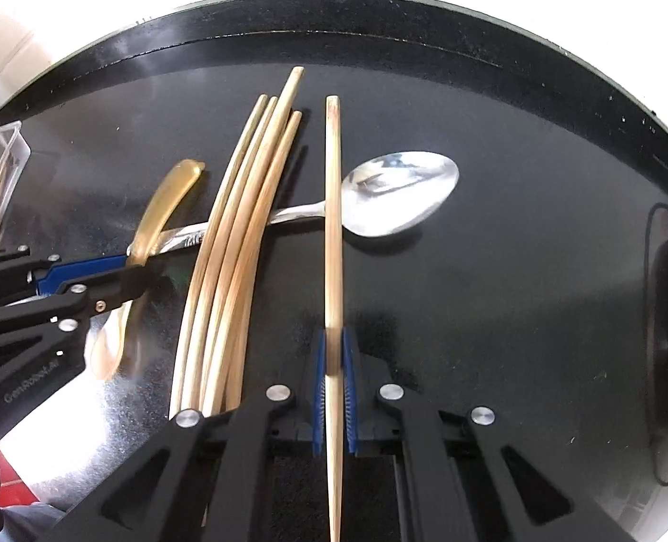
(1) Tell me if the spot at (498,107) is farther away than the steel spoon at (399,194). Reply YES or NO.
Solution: YES
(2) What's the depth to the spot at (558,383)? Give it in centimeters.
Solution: ~11.6 centimeters
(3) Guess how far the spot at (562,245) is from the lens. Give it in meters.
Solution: ~0.135 meters
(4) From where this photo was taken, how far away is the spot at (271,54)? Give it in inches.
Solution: ~7.2 inches
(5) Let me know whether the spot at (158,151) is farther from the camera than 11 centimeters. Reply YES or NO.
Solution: YES
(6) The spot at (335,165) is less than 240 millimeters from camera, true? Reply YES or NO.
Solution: YES
